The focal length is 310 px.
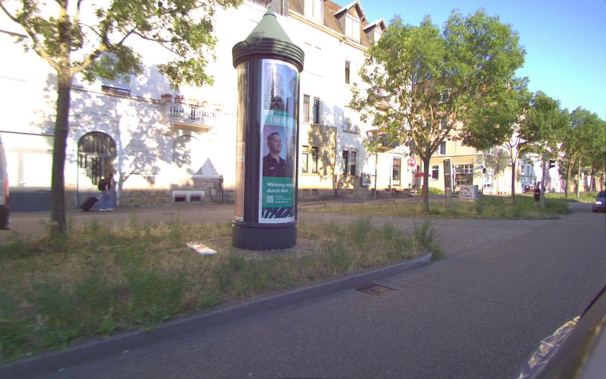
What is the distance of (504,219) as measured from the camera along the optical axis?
1355 cm

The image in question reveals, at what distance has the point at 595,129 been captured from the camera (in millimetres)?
31434

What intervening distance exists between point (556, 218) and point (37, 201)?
23.3 meters

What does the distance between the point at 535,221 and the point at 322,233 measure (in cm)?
1037

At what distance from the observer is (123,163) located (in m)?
14.6

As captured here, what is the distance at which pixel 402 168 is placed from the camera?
95.9ft

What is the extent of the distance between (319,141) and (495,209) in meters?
11.3

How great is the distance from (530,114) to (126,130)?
79.4 ft

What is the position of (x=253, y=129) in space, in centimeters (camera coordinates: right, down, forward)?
(-96, -116, 669)

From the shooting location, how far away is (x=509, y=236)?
9480mm

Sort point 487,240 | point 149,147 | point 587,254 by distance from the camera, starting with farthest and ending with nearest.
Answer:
point 149,147, point 487,240, point 587,254

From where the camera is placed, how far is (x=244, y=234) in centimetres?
684

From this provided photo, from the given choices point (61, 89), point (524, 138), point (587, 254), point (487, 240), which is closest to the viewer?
point (61, 89)

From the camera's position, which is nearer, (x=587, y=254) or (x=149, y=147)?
(x=587, y=254)

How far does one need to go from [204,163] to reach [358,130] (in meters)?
12.9

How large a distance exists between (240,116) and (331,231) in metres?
3.70

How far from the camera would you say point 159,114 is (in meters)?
15.5

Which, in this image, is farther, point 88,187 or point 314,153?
point 314,153

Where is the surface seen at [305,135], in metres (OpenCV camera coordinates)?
(0.47, -3.31, 21.30)

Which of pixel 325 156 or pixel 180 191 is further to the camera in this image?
pixel 325 156

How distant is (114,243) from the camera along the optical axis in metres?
6.16

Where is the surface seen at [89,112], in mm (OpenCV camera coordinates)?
(-9173, -3110, 13740)

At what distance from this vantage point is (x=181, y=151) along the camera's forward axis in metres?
16.5
